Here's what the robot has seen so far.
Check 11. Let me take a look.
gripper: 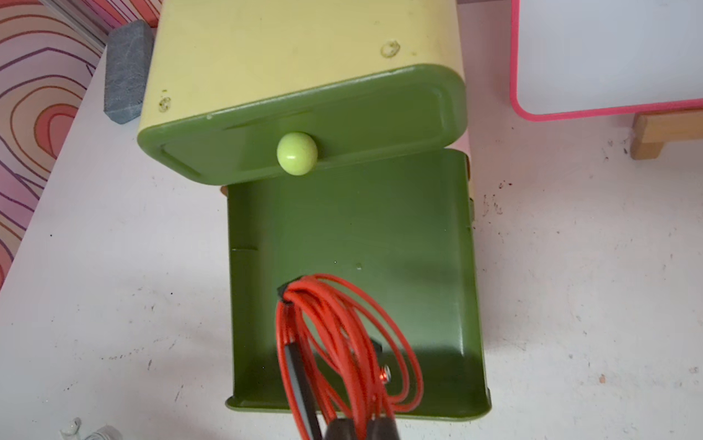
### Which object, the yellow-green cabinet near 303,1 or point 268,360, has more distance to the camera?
point 268,360

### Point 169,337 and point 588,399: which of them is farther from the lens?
point 169,337

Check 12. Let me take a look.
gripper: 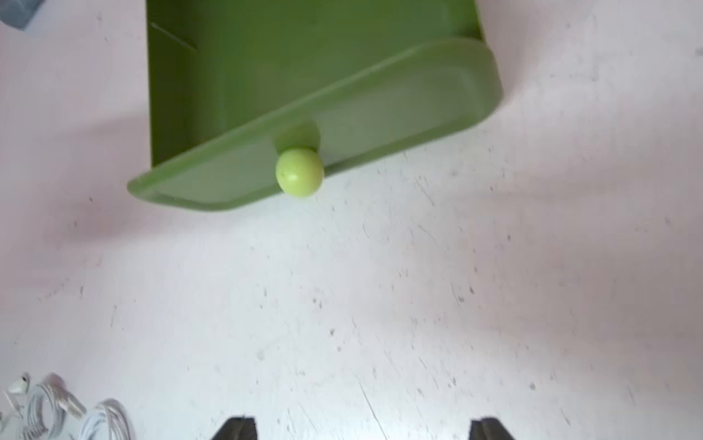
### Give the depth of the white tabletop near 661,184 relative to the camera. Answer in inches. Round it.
6

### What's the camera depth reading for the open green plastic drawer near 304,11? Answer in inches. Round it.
9

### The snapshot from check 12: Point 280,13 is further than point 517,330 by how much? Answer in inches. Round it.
3

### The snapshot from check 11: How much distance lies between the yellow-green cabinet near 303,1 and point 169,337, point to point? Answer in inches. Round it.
16

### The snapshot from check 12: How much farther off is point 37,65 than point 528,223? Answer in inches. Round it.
12

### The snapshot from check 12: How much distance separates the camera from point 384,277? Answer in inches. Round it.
8

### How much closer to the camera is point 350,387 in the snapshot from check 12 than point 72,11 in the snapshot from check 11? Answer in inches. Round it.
19

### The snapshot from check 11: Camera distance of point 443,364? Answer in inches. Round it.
11

